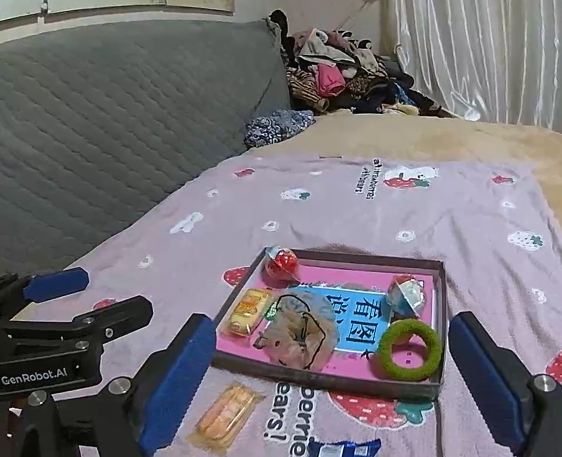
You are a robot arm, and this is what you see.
Guess how far point (335, 73) is from the lens. I need it in m. No need to be exact.

1.7

Guess how far point (476, 123) is from the lens. I need it in m. No need to be exact.

1.3

Guess how far point (263, 3) is from the lens. I need it in m. No need to be exact.

1.9

Guess how far point (376, 199) is from the lens. I need it in m. No need to be exact.

0.7

Guess how far point (296, 18) is from the lens. I need it in m. No need to be exact.

2.4

